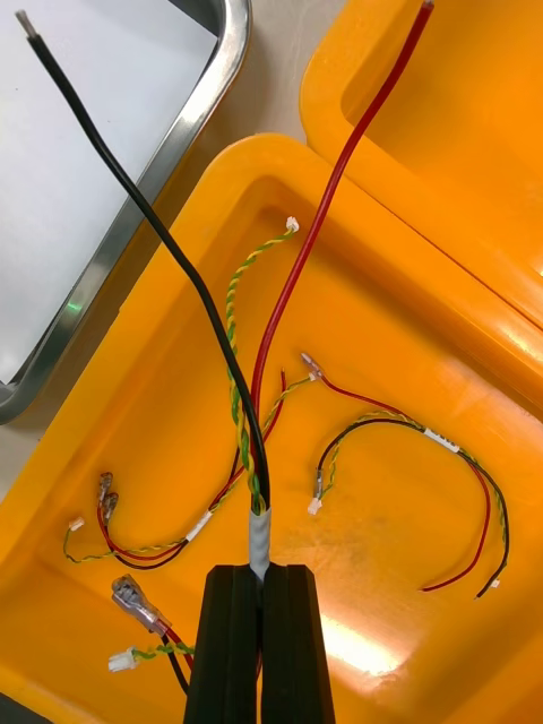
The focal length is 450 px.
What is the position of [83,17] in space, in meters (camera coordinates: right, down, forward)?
(-0.086, -0.165, 0.212)

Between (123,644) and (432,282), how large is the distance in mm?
285

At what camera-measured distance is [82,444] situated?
0.20 meters

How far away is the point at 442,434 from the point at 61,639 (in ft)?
0.84

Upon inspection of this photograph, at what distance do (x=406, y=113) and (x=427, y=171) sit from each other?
0.097 feet

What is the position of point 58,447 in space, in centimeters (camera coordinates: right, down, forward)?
(-9.1, 3.9, 20.0)

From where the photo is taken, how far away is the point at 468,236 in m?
0.17

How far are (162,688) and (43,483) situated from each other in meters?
0.17

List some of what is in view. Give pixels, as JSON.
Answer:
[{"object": "black cable", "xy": [171, 244]}]

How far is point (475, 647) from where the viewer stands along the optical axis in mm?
297

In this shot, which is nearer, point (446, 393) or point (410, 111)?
point (410, 111)

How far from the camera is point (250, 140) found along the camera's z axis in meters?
0.16

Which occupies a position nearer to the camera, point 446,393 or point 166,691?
point 446,393

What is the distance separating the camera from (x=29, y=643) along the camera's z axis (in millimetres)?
250

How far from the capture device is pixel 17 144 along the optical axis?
0.23 metres

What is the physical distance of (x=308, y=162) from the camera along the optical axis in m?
0.17

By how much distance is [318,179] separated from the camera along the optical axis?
16.7 cm

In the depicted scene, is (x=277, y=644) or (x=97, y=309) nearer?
(x=277, y=644)
